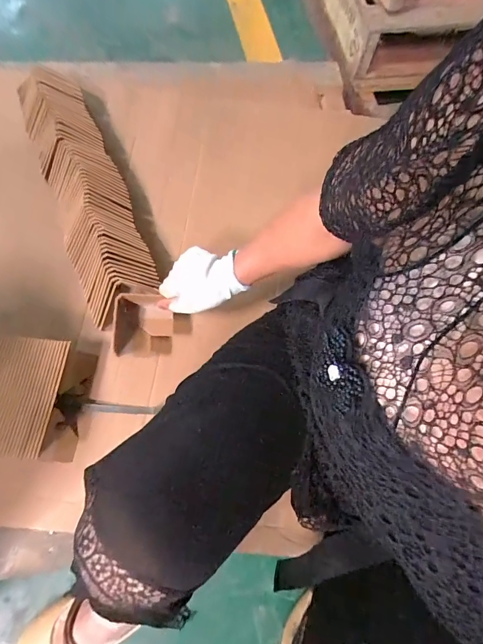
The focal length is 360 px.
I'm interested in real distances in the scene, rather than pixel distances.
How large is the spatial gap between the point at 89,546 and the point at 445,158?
312 mm

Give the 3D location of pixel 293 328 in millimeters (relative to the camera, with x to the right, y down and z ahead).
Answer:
(55, 7, 381)

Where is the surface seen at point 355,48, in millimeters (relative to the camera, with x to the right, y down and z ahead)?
(298, -712, 937)

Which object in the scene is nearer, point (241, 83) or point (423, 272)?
point (423, 272)

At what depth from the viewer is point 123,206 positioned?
0.638 meters

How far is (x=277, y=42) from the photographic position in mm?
1385

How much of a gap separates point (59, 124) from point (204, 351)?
0.489 meters

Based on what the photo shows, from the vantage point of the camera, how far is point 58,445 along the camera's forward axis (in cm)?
52.8

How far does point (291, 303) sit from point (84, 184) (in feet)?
1.438

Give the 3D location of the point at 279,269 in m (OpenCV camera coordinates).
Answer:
(0.050, -0.069, 0.474)

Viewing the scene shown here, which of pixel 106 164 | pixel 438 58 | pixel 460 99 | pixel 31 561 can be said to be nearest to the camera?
pixel 460 99

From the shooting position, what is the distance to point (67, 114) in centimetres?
68.0

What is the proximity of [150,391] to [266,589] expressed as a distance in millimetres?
376

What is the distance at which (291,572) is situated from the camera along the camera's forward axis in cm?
40.4

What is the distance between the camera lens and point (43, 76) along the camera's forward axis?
71.9 cm

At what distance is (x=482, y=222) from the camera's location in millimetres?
152

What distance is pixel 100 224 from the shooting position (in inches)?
23.20

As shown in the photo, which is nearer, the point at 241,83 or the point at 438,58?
the point at 241,83

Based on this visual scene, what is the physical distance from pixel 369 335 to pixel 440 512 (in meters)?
0.109

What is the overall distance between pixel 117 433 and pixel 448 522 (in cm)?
45.8

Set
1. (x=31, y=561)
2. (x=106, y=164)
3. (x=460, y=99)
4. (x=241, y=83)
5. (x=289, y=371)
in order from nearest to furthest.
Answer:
(x=460, y=99), (x=289, y=371), (x=31, y=561), (x=106, y=164), (x=241, y=83)

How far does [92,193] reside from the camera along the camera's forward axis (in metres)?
0.614

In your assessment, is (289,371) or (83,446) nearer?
(289,371)
